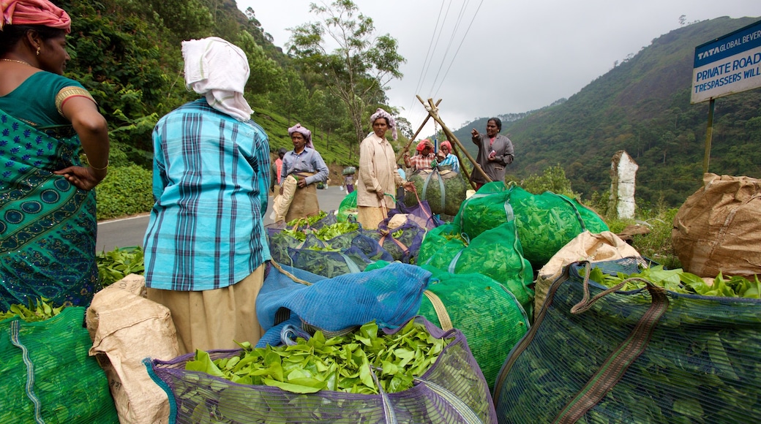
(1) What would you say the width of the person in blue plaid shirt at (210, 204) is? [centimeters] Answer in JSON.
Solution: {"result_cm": 36.1}
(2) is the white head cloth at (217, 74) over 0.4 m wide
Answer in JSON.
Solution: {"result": false}
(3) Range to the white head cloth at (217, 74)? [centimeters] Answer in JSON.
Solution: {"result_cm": 137.0}
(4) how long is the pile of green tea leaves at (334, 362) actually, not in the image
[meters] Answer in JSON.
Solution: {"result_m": 0.666}
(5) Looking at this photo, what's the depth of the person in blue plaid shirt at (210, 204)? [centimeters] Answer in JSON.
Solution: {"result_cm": 136.9}
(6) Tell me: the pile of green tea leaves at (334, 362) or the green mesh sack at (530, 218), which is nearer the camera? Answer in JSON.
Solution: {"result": "pile of green tea leaves"}
